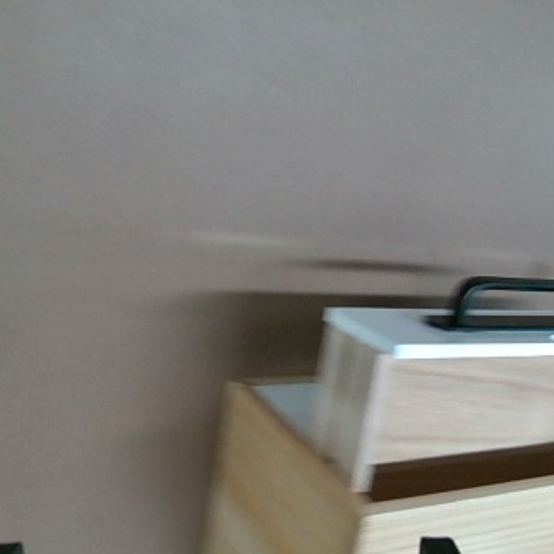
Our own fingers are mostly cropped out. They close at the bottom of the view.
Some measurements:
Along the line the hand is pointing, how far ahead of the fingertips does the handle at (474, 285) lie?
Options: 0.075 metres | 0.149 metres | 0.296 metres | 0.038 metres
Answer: 0.296 metres
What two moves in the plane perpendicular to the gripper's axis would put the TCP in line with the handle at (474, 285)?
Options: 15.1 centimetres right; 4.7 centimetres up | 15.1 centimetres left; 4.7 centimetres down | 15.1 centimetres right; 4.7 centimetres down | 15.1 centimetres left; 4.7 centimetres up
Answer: 15.1 centimetres right; 4.7 centimetres up
